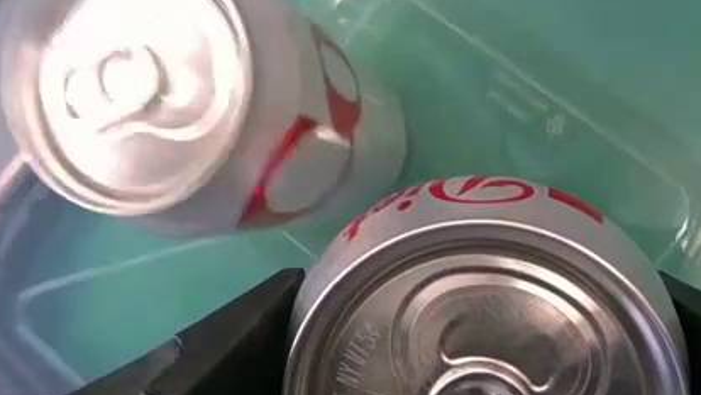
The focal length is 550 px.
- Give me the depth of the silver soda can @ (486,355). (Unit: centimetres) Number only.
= 7.7
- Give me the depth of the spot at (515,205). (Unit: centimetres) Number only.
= 8.1
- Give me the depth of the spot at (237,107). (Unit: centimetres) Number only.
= 10.5
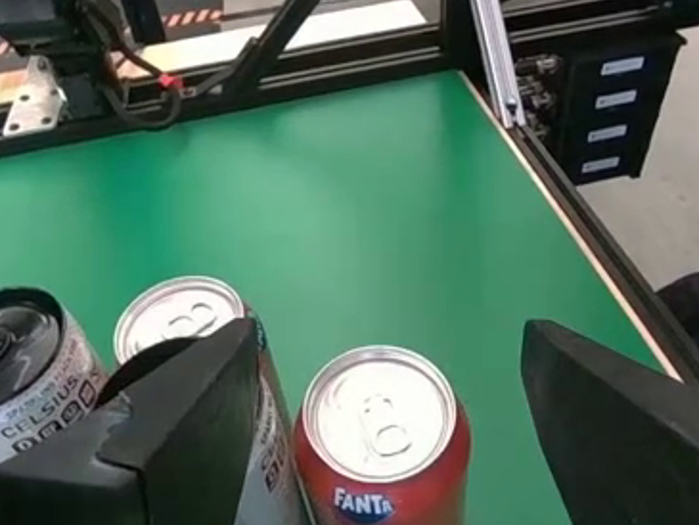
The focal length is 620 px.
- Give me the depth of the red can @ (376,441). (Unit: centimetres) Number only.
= 21.3
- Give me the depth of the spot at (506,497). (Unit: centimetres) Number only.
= 32.0
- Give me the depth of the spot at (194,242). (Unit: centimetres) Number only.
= 47.1
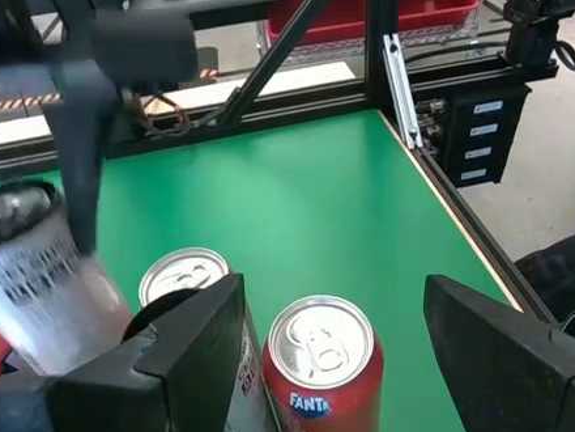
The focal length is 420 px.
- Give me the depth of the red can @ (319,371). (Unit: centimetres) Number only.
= 20.3
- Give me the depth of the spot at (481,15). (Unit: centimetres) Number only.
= 270.6
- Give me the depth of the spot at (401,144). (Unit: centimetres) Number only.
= 54.4
